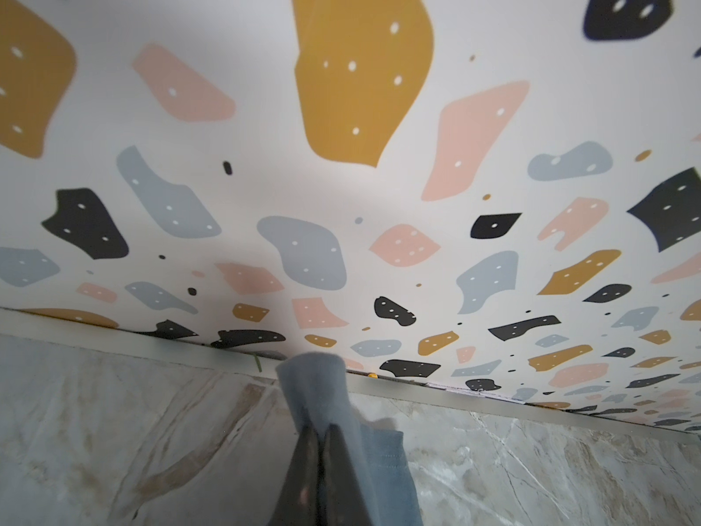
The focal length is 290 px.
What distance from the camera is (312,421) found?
90mm

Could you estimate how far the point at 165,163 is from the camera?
10.2 centimetres

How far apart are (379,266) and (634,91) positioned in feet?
0.348

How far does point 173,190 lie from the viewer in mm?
111

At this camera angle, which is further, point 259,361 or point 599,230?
point 259,361

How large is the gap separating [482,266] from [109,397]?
21.7 centimetres

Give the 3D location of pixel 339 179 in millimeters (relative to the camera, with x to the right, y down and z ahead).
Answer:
(-5, -30, 115)

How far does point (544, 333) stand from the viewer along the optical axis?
239mm

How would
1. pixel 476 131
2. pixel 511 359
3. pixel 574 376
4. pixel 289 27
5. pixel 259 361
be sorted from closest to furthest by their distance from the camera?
pixel 289 27 < pixel 476 131 < pixel 259 361 < pixel 511 359 < pixel 574 376

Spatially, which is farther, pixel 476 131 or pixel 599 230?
pixel 599 230

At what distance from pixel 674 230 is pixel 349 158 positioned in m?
0.162

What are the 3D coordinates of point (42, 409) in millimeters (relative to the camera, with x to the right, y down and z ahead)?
(-158, 70, 135)

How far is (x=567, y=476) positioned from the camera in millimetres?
310

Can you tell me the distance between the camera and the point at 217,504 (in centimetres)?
15.3

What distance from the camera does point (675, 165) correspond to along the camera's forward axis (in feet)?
0.410

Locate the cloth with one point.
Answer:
(315, 378)

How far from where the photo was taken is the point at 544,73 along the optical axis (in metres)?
0.094

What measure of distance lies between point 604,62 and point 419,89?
0.172 feet
